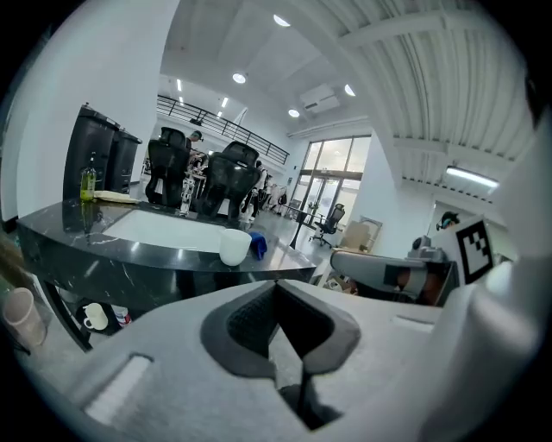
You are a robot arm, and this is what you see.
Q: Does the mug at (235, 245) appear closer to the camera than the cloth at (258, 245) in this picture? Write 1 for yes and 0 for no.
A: 1
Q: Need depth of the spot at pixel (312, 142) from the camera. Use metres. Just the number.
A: 6.00
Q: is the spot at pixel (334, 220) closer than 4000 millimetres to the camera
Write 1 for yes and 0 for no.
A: 1
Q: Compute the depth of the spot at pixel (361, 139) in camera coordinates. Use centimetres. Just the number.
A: 416
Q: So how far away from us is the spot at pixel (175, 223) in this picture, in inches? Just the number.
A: 18
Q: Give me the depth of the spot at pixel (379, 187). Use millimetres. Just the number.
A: 3306
